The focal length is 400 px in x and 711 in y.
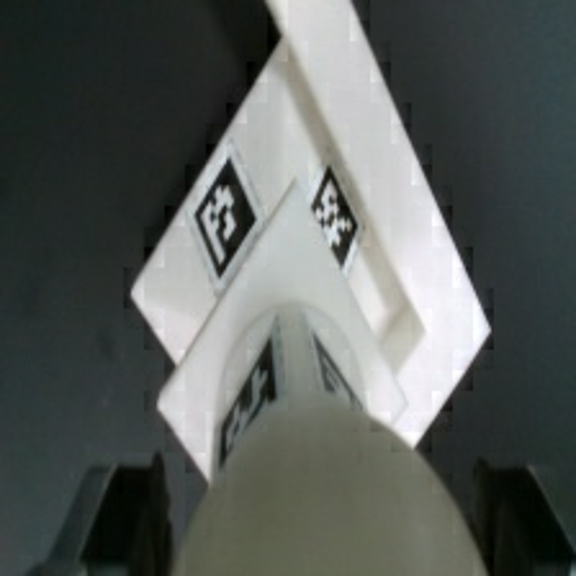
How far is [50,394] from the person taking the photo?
0.186 metres

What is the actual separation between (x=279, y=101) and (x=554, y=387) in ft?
0.543

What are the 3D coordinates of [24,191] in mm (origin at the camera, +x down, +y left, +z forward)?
(-22, 112, 171)

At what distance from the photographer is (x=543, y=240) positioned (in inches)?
7.76

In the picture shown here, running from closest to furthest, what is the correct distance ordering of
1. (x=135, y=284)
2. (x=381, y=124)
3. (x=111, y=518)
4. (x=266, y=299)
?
1. (x=111, y=518)
2. (x=266, y=299)
3. (x=381, y=124)
4. (x=135, y=284)

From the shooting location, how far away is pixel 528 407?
0.211m

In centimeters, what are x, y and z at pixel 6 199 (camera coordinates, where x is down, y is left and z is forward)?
(-2.0, 12.0, 17.0)

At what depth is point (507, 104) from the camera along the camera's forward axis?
185 mm

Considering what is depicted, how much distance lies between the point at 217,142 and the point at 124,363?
0.235 ft

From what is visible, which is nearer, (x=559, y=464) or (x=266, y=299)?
(x=266, y=299)

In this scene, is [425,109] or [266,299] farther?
[425,109]

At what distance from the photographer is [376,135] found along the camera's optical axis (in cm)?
15.1

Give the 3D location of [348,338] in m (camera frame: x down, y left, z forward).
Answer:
(0.010, -0.018, 0.127)

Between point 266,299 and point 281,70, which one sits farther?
point 281,70

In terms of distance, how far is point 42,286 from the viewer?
178mm

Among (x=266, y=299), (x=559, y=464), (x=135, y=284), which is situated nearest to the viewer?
(x=266, y=299)

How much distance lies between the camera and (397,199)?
15.6 centimetres

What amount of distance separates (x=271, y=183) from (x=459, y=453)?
5.13 inches

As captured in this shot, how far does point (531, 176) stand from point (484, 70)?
0.124ft

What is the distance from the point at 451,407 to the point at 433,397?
0.042m

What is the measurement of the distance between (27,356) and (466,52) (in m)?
0.209

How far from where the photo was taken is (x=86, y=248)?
177 millimetres

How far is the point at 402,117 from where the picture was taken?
0.594 feet
